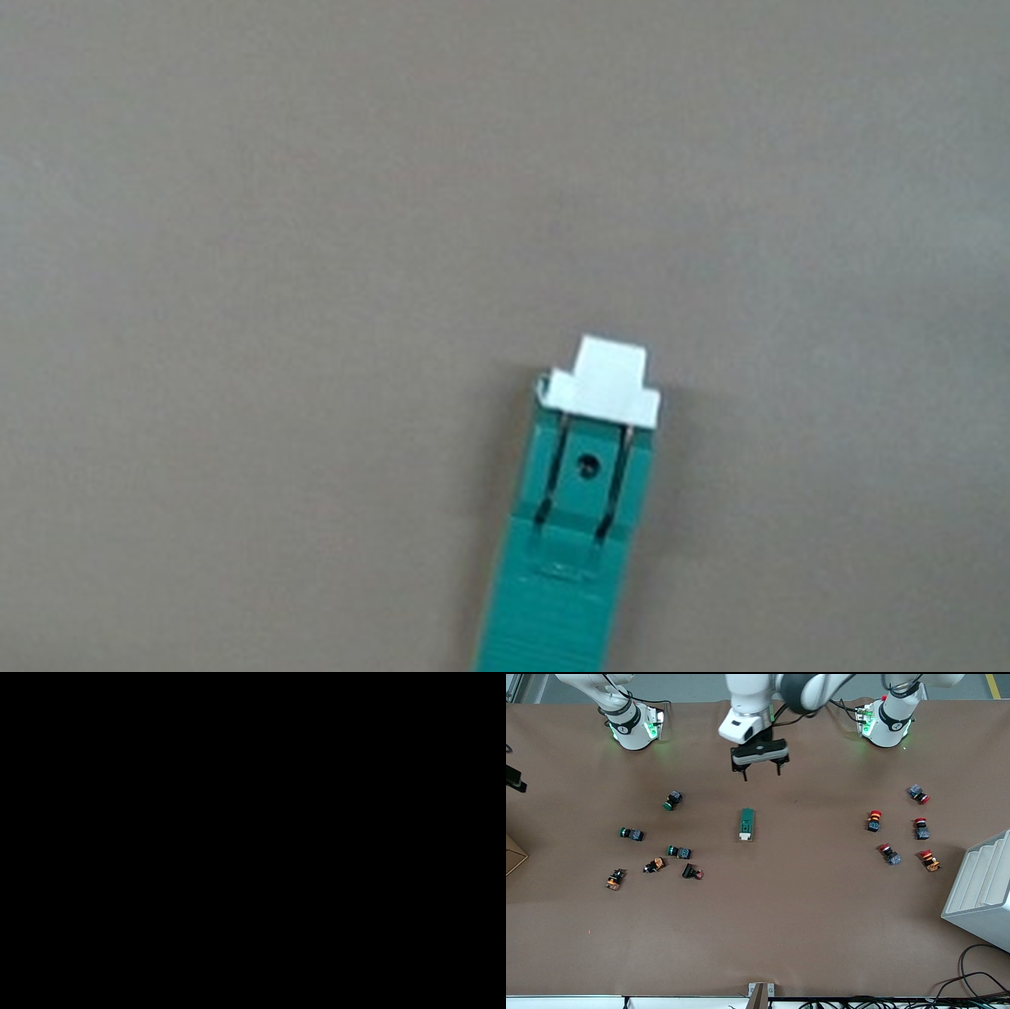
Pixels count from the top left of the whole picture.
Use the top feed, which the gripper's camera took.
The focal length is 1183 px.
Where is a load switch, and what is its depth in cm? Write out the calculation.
Location: (570, 536)
Endpoints: (510, 518), (629, 546)
Size in pixels = √((629 − 510)² + (546 − 518)²) = 122 px
True size ≈ 4.3 cm
Depth = focal length × true size ÷ size in pixels = 1183 × 4.3 ÷ 122 = 41.7 cm
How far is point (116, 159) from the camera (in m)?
0.48
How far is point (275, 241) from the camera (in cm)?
47.1
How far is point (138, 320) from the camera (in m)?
0.47
